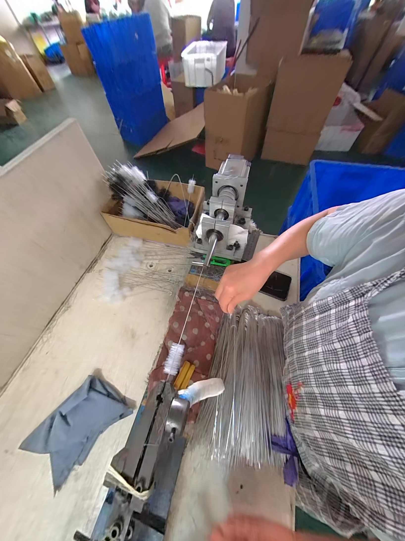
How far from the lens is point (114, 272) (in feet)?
1.626

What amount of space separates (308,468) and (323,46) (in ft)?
9.547

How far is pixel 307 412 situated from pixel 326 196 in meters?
0.988

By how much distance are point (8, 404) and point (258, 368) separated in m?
0.532

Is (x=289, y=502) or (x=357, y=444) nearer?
(x=357, y=444)

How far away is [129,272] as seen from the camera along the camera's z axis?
51.7cm

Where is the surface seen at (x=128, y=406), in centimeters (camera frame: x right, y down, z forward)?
(-15.2, 27.8, 35.4)

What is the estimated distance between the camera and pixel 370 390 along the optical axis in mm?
166

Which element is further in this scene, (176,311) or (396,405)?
(176,311)

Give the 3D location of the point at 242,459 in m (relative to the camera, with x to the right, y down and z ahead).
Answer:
(0.070, 0.332, 0.305)

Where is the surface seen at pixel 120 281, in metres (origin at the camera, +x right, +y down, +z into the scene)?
(-0.231, 0.030, 0.490)

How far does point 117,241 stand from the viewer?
57.6 centimetres

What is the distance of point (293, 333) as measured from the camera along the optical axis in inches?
11.19

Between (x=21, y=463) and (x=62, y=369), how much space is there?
6.00 inches

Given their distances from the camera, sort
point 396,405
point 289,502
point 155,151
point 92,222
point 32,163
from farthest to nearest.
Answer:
point 155,151 → point 92,222 → point 32,163 → point 289,502 → point 396,405

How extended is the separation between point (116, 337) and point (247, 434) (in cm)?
34.3

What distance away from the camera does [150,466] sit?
0.205 meters

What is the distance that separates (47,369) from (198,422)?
0.363m

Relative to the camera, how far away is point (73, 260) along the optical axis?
48.1 cm

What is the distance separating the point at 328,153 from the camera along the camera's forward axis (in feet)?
6.880

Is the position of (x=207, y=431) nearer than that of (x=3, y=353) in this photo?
Yes

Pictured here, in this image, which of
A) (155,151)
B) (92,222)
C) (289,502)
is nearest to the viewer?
(289,502)

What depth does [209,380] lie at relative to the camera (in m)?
0.305
